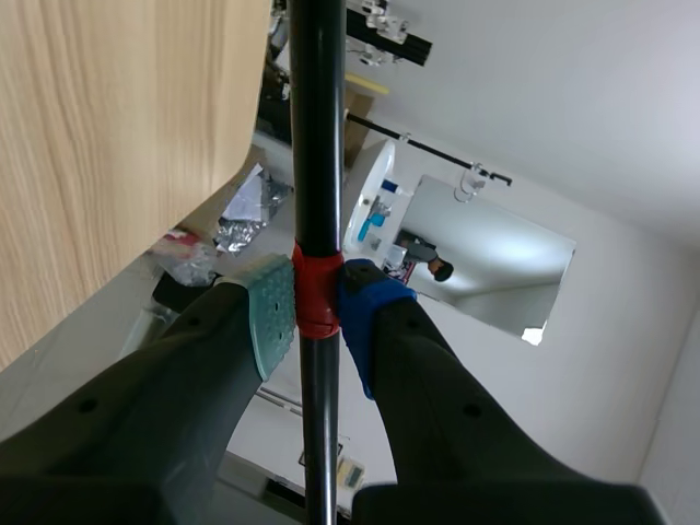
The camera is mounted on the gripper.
Quick check: how far is the surface at (x=669, y=124) from the surface at (x=255, y=251) in meters? No need to be exact. Format: JSON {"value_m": 1.9}
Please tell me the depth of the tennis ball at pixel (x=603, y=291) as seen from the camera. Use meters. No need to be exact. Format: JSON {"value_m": null}
Does the photo show a black rod? Format: JSON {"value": true}
So how far away from us is the surface at (x=111, y=174) in this picture in meters? No need to be exact. Format: JSON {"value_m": 0.3}
